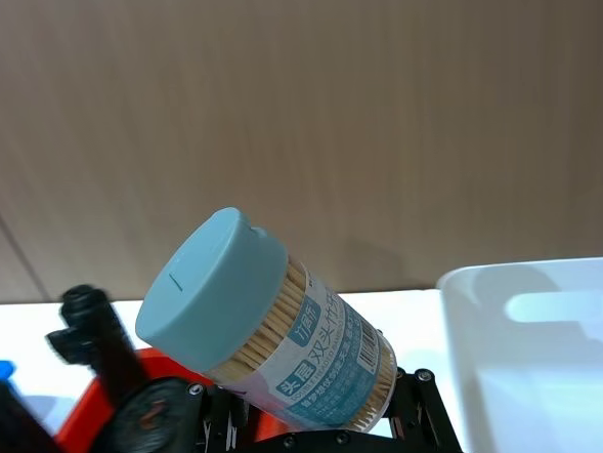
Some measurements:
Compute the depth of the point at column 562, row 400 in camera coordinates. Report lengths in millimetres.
332 millimetres
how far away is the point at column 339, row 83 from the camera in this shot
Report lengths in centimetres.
37.9 centimetres
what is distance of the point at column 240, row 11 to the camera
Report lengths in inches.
14.3 inches
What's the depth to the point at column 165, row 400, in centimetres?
20.3 centimetres
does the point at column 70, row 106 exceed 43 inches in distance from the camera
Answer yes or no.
No
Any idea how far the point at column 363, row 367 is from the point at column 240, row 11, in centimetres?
34.8 centimetres
